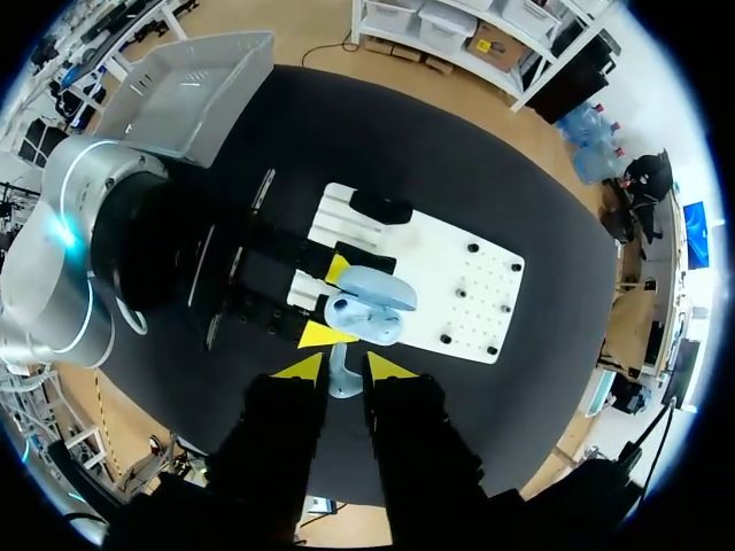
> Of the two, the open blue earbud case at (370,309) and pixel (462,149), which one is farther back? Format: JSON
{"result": "pixel (462,149)"}
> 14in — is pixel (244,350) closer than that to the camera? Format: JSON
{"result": true}
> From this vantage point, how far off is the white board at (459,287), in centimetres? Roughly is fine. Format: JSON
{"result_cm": 29}
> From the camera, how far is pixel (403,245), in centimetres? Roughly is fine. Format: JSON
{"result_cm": 28}
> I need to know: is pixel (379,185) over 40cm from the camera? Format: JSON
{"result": false}
